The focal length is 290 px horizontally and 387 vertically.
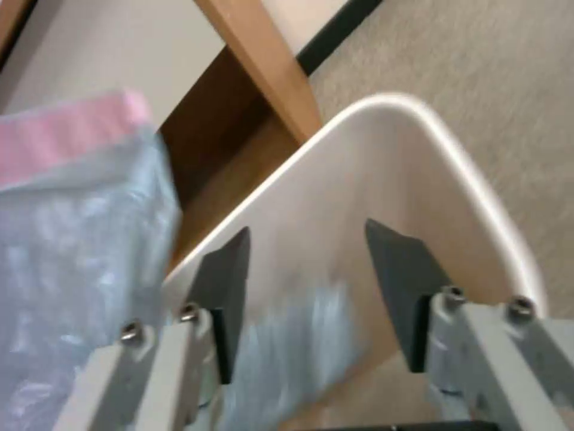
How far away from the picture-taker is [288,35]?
2.226ft

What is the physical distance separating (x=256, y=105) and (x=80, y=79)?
0.411 metres

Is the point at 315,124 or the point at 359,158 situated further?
the point at 315,124

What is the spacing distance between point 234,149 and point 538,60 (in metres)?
0.559

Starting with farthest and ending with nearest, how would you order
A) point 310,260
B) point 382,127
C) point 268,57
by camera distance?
point 268,57
point 310,260
point 382,127

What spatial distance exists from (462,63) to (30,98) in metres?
0.618

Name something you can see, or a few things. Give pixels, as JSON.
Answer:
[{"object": "bag", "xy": [78, 240]}, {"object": "trash can", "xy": [418, 179]}]

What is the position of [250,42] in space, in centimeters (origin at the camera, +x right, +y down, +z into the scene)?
(-4.9, -17.2, 38.6)

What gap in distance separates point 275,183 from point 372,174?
6.5 cm

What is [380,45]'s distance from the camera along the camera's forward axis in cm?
62.5

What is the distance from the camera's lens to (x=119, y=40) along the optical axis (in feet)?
1.056

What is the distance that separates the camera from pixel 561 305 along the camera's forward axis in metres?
0.299

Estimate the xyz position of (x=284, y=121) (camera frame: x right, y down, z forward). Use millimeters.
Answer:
(-3, -100, 411)

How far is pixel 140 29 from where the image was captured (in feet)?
1.049

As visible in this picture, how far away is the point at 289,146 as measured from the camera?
1.862 feet

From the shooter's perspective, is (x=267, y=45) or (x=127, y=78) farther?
(x=267, y=45)

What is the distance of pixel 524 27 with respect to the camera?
17.38 inches

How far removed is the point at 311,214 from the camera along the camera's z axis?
8.56 inches
